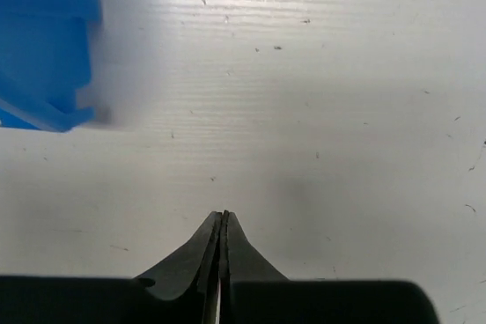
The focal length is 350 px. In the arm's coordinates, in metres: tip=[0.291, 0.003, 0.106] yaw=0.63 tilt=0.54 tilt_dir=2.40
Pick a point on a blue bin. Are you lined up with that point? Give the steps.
Blue bin: pixel (22, 15)
Where the gripper would land: (244, 156)
Offset right in the image ~ -0.091 m
Offset up in the image ~ 0.082 m
Image right, in the arm's axes = (cos(yaw), sin(yaw)) = (cos(0.63), sin(0.63)) = (0.808, 0.589)
Image up, in the arm's axes = (-sin(yaw), cos(yaw)) = (-0.589, 0.808)
Move = offset right * image right + offset up * image up = -0.091 * (0.808, 0.589) + 0.082 * (-0.589, 0.808) = (-0.122, 0.013) m
Goal = tip + move = (0.291, 0.003) + (-0.122, 0.013) = (0.169, 0.016) m
Length of the move = sqrt((-0.122)**2 + 0.013**2) = 0.123 m
Lined up (within 0.02 m)? 0.123 >= 0.02, so no
